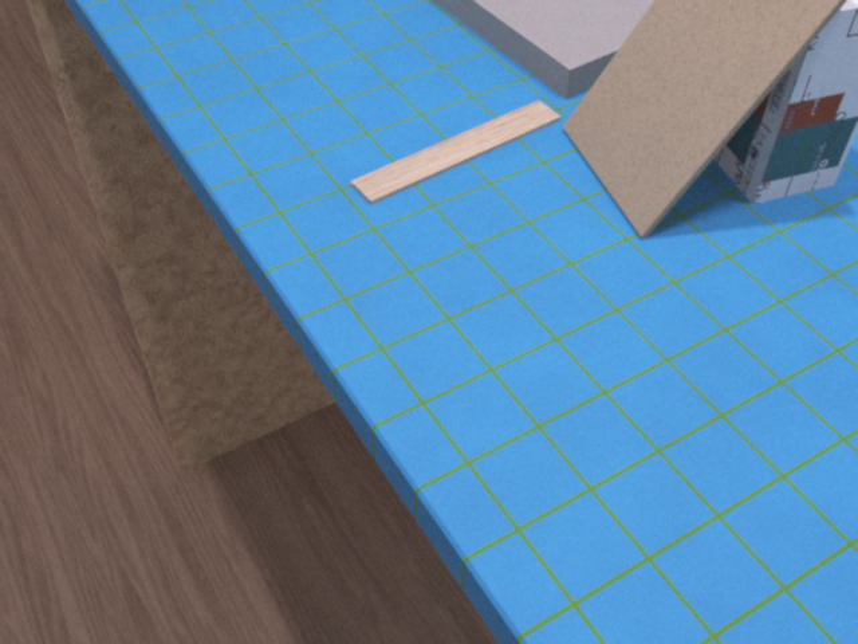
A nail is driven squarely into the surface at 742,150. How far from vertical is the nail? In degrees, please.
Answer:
roughly 90 deg
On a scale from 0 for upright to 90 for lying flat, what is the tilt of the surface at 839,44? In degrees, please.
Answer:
roughly 0 deg
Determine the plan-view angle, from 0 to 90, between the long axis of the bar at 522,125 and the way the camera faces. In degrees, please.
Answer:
roughly 53 deg
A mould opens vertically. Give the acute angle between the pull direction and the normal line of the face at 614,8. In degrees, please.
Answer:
roughly 0 deg
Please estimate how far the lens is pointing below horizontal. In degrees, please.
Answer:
roughly 48 deg
